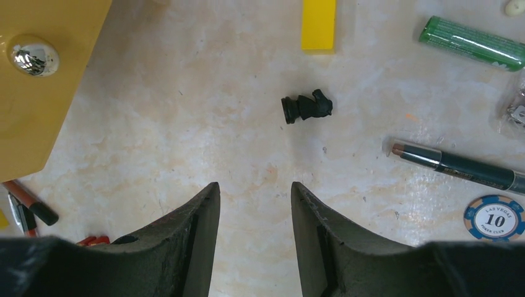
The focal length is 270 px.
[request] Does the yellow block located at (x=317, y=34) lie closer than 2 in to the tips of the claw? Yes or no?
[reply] no
